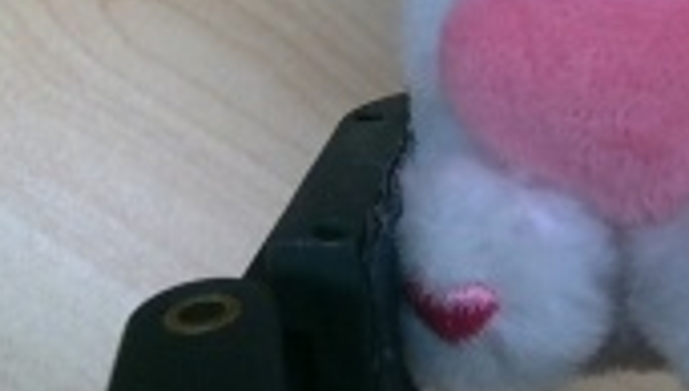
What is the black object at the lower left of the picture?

Probably part of the gripper

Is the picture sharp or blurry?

Somewhat blurry and low in detail

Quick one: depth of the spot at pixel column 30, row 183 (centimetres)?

19.6 cm

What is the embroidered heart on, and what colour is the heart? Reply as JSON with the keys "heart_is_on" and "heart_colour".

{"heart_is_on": "the fluffy paw of the plush toy", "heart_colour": "red and pink"}

